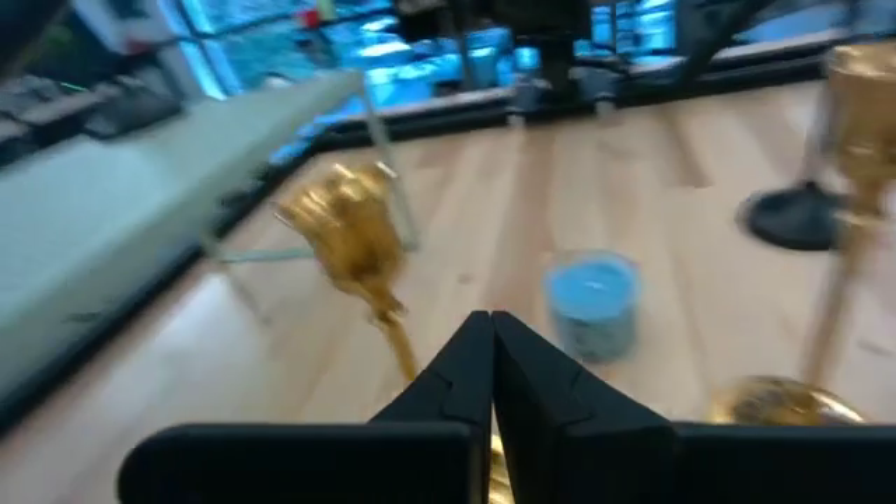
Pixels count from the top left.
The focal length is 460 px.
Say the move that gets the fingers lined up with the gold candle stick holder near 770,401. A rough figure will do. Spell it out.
right: one hundred thirty-four millimetres / down: seventy-five millimetres
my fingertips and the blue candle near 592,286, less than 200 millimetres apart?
yes
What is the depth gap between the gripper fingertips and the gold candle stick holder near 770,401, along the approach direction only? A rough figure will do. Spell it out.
seventy-two millimetres
